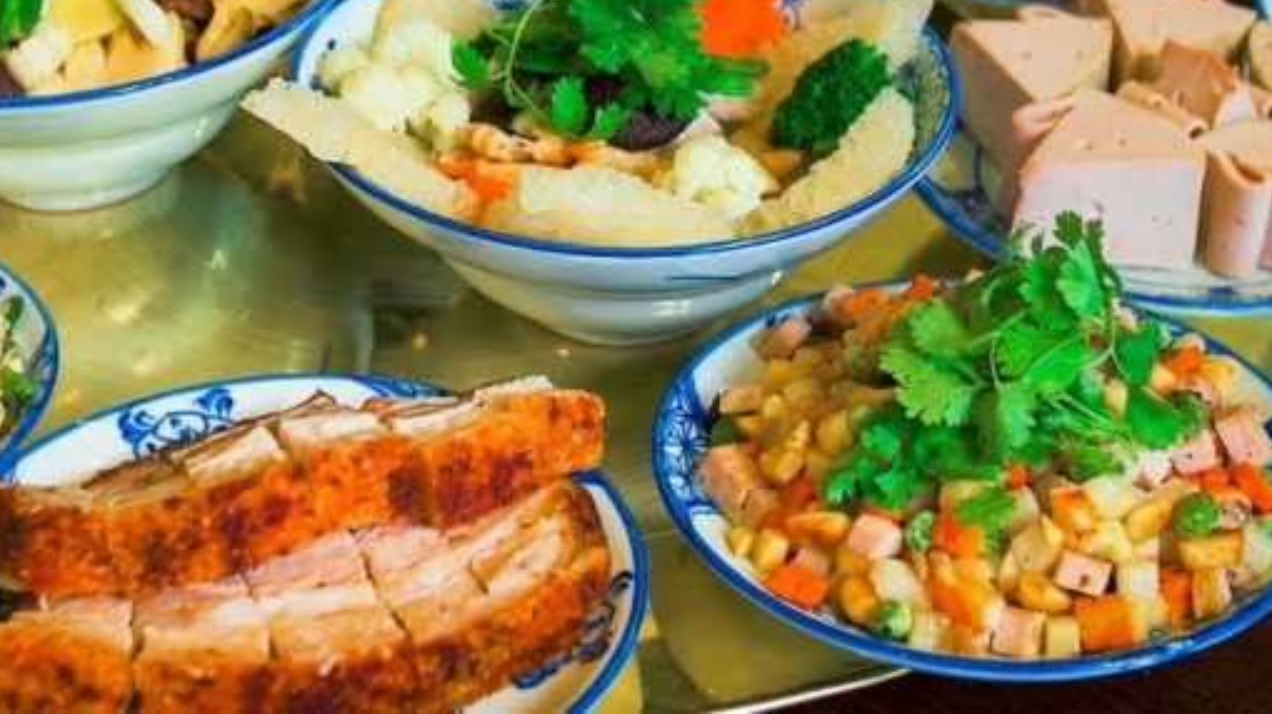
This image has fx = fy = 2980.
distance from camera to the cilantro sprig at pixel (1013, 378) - 76.3 cm
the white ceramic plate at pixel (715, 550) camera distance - 76.3 cm
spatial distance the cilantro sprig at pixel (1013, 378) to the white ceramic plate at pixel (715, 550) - 8.8 cm
